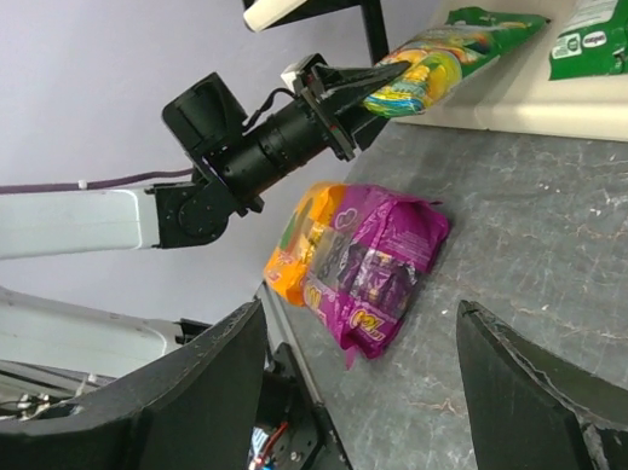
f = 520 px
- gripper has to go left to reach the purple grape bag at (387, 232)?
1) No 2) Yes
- 1
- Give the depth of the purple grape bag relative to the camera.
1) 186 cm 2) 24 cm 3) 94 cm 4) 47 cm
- 4
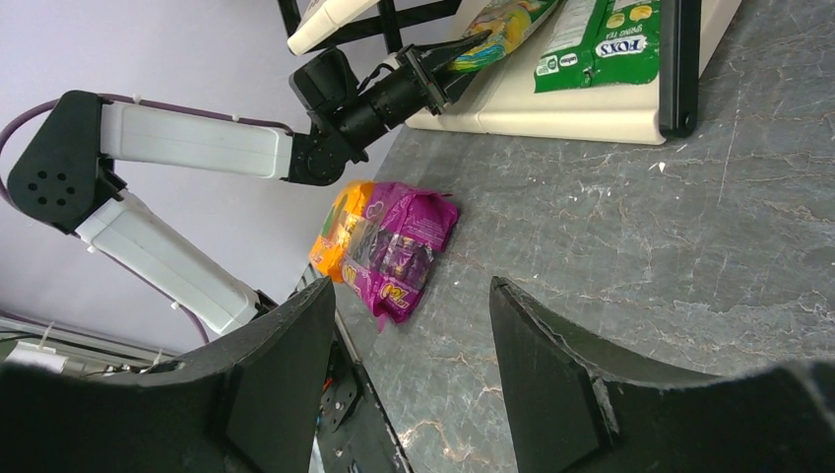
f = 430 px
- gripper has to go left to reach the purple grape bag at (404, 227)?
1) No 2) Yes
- 2
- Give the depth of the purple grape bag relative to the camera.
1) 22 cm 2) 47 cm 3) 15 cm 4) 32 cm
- 2
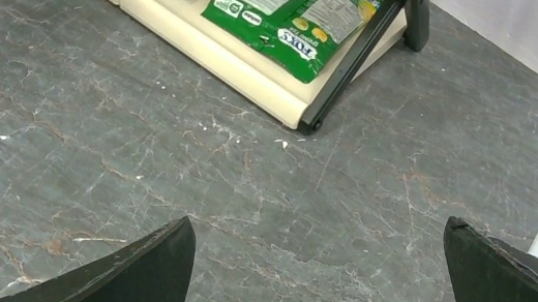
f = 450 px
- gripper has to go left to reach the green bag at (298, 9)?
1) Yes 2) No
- 1
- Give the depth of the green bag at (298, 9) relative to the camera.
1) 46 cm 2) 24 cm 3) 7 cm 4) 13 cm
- 1
